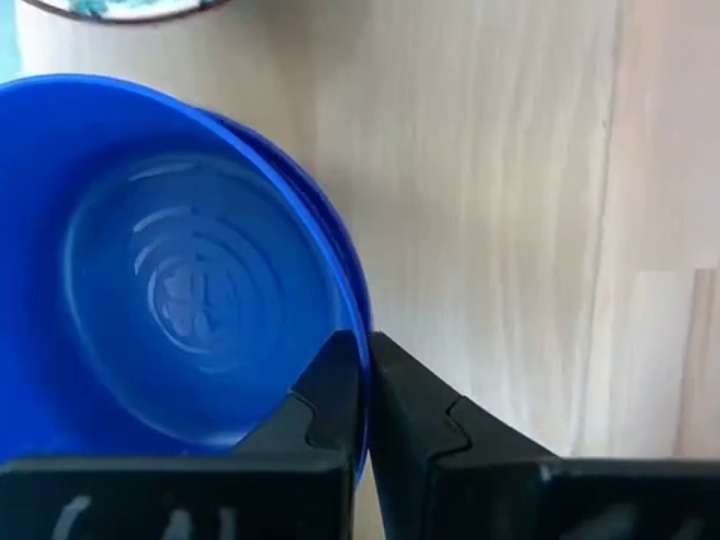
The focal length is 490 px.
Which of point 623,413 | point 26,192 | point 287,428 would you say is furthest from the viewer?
point 623,413

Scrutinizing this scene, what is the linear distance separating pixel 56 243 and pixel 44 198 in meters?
0.016

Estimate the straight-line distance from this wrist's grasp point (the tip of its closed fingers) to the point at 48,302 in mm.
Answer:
106

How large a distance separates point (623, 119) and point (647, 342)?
0.133 metres

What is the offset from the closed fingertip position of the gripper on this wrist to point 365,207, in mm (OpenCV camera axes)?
(1, -59, 200)

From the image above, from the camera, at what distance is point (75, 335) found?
0.150m

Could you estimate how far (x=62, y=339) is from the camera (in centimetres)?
14.7

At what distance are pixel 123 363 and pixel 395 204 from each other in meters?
0.197

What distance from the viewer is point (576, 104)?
0.283 meters

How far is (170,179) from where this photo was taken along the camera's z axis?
0.452ft

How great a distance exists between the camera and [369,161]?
0.996ft

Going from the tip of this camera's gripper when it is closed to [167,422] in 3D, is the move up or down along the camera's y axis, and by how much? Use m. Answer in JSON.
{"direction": "down", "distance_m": 0.030}

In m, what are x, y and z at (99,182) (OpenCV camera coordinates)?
(-0.077, -0.026, 0.138)

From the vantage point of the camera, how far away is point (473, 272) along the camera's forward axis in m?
0.310

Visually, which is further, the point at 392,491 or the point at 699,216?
the point at 699,216

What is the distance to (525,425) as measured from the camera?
32.7cm

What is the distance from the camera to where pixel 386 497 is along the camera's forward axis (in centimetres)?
8.4

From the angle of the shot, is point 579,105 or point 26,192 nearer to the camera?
point 26,192

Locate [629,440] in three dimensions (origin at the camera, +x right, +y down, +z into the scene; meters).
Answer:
(0.171, 0.109, 0.320)

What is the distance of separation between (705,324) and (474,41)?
21.4 centimetres

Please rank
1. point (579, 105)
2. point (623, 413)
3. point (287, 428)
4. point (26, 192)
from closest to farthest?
point (287, 428) < point (26, 192) < point (579, 105) < point (623, 413)

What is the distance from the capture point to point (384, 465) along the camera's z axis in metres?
0.085

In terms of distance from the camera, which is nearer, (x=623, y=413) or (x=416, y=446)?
(x=416, y=446)

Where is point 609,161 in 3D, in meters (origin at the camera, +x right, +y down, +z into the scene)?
(0.141, -0.062, 0.287)

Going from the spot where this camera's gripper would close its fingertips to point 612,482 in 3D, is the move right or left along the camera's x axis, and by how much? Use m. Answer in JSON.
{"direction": "right", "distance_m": 0.017}

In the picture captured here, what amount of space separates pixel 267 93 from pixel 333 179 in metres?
0.068
